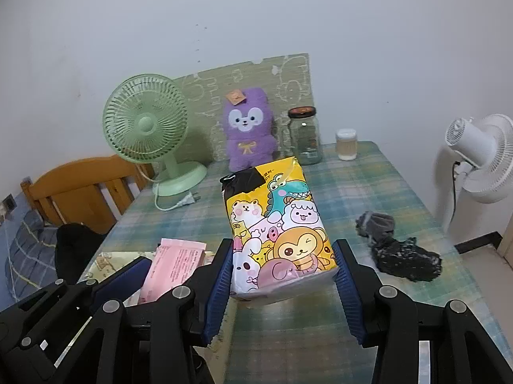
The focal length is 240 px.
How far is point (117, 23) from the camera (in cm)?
49.6
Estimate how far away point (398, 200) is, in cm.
44.1
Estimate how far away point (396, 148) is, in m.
0.734
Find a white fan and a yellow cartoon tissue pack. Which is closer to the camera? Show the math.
White fan: at (491, 171), depth ≈ 50.9 cm
Yellow cartoon tissue pack: at (282, 249), depth ≈ 10.6 cm
Comparison: 10.6 < 50.9
Answer: yellow cartoon tissue pack
